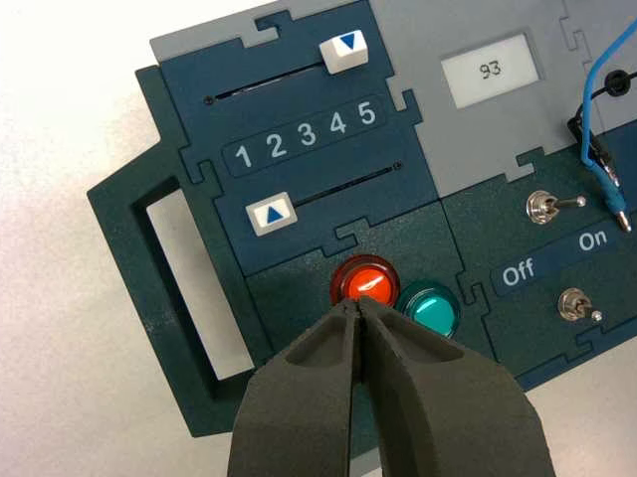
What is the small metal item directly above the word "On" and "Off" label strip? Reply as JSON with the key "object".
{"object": "toggle switch"}

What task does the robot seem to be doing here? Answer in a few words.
Pressing a button on a task board

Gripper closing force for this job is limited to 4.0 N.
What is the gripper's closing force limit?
4.0 N

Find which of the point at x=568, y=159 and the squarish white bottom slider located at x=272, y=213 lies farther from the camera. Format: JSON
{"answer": "point at x=568, y=159"}

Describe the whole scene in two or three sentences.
A dark gripper reaches over a board made of interlocking blue, green and grey panels, resting on a pale surface. The board has two sliders, a red and a green button, two toggle switches and a small display. A blue cable and a black one run along the right side, and there is a handle opening on the left.

